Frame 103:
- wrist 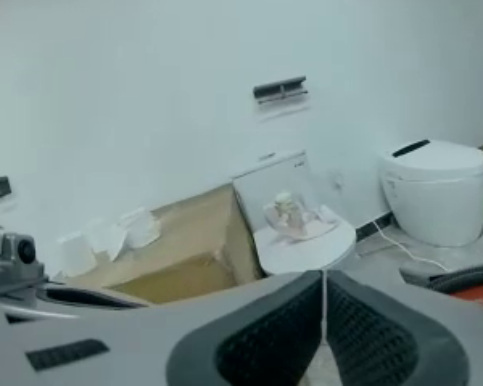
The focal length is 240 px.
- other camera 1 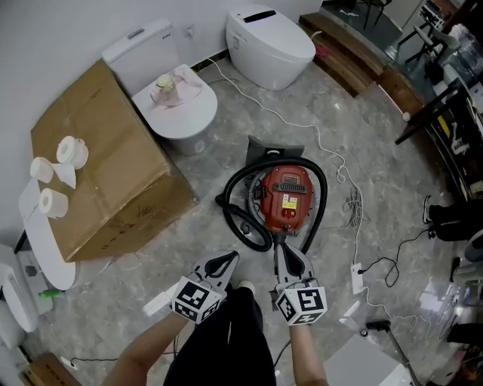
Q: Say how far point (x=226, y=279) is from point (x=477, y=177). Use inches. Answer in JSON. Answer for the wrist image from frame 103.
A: {"result_in": 42.4}
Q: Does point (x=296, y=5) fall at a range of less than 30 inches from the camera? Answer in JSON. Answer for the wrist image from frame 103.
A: {"result": false}
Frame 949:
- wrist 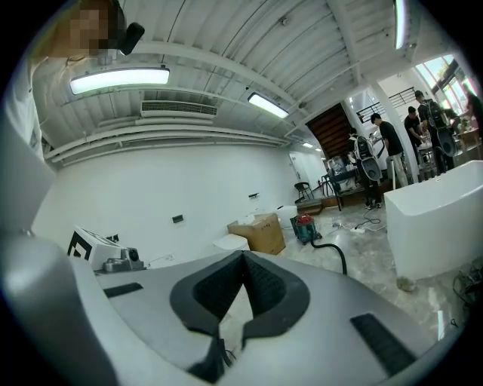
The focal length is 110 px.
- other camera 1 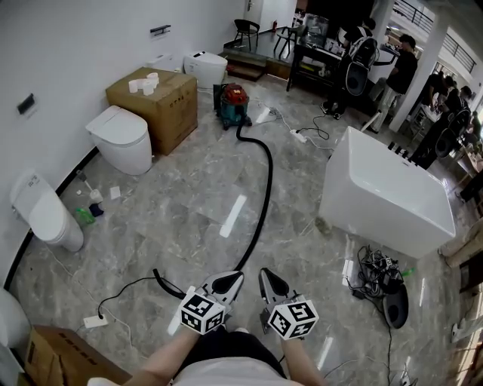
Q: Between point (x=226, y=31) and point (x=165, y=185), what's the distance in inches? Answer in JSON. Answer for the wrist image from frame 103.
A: {"result_in": 35.7}
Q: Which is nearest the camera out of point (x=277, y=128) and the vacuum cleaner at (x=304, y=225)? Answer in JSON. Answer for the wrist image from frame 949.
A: {"result": "vacuum cleaner at (x=304, y=225)"}
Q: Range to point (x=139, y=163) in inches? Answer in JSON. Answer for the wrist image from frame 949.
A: {"result_in": 63.3}
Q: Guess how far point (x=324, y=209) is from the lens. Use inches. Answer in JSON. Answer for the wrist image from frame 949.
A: {"result_in": 116.9}
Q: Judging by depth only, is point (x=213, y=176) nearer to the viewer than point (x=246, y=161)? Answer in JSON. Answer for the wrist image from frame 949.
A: {"result": true}
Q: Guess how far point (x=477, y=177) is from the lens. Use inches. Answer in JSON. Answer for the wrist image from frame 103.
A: {"result_in": 28.7}
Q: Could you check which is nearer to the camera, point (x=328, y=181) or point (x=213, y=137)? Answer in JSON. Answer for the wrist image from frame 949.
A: {"result": "point (x=213, y=137)"}
